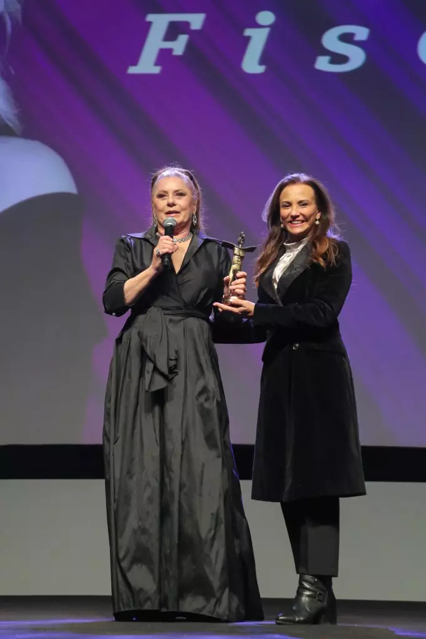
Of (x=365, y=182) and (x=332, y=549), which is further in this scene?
(x=365, y=182)

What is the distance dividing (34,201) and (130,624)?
12.3 ft

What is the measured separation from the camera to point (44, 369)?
789 cm

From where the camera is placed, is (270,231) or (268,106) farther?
(268,106)

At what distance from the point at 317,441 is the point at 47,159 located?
333 cm

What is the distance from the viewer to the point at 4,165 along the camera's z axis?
8.07 m

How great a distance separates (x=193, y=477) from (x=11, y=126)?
3.24 meters

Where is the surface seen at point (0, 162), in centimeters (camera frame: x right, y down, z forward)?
(-97, -72, 807)

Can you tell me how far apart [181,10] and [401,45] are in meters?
1.02

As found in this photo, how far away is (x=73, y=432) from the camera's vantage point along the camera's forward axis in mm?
7844

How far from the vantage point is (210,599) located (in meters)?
5.07

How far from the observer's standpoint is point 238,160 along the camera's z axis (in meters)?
7.89

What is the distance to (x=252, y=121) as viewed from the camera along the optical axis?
7.89 meters

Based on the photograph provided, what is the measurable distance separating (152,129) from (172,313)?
264cm

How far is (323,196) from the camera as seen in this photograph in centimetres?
537

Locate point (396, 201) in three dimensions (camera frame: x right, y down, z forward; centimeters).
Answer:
(81, -52, 779)

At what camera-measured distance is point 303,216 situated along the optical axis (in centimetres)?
533

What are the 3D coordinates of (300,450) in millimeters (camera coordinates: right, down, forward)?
(252, 378, 5094)

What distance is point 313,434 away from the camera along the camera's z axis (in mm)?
5090

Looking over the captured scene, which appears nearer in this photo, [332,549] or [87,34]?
[332,549]

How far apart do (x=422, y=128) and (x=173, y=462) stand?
10.0 ft
